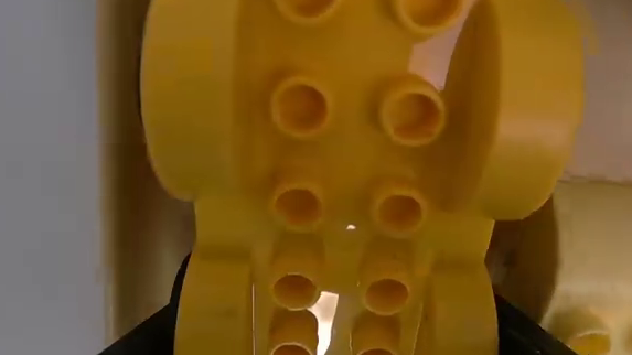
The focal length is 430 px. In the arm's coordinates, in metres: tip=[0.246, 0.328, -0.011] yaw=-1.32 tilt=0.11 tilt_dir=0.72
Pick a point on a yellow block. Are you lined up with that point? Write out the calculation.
Yellow block: at (353, 180)
Going straight down, the gripper lands at: (334, 321)
Gap right in the image ≈ 0.004 m
Gap up in the image ≈ 0.039 m
Image right, in the arm's axes = (cos(yaw), sin(yaw)) = (cos(-1.32), sin(-1.32)) = (0.248, -0.969)
Image up, in the arm's axes = (-sin(yaw), cos(yaw)) = (0.969, 0.248)
Move = gap right × image right + gap up × image up = 0.004 × (0.248, -0.969) + 0.039 × (0.969, 0.248) = (0.039, 0.006) m
Target = tip + move = (0.246, 0.328) + (0.039, 0.006) = (0.285, 0.334) m
Distance to move = √(0.039² + 0.006²) = 0.039 m
Lined up (within 0.02 m)? 0.039 ≥ 0.02, so no
